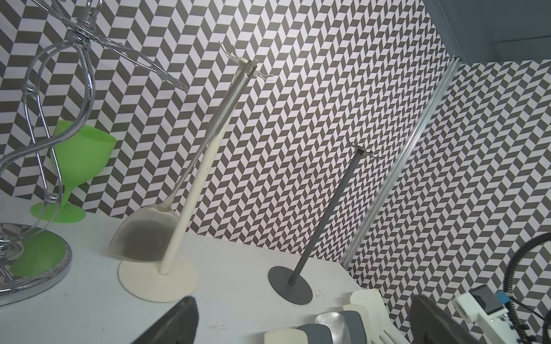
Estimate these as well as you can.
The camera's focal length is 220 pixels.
is the cream kitchen utensil rack at pixel (x=200, y=177) nearer to camera compared to the spot at pixel (x=197, y=43) -> Yes
is the metal spatula at pixel (x=143, y=238) nearer to camera compared to the spot at pixel (x=473, y=309) -> No
is the spot at pixel (x=435, y=153) nearer to camera compared to the spot at pixel (x=140, y=166) -> No
